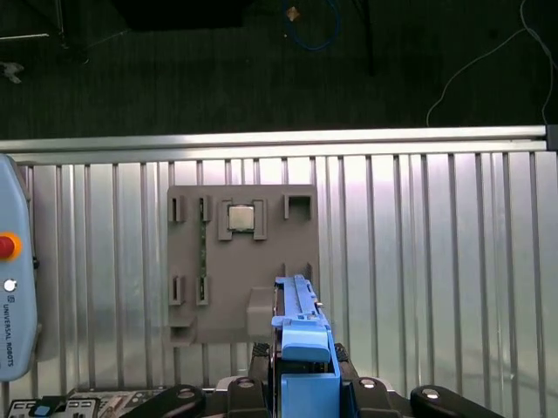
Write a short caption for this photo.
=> A robot gripper over a computer parts fixture
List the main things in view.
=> Robot gripper, grey fixture board, square chip, green memory stick, teach pendant, metal table, cables
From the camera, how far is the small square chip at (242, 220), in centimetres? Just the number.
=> 46
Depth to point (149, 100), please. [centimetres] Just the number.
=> 128
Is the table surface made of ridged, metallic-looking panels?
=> Yes, it is.
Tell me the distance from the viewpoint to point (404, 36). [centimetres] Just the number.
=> 130
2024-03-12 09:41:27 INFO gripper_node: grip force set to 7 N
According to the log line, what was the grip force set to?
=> The grip force was set to 7 N.
